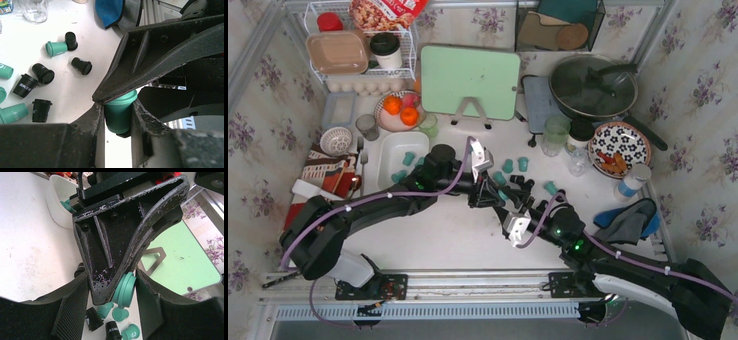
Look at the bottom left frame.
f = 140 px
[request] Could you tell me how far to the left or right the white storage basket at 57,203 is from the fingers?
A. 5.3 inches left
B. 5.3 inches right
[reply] A
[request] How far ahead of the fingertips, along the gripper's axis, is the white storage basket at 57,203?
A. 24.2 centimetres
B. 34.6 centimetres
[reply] A
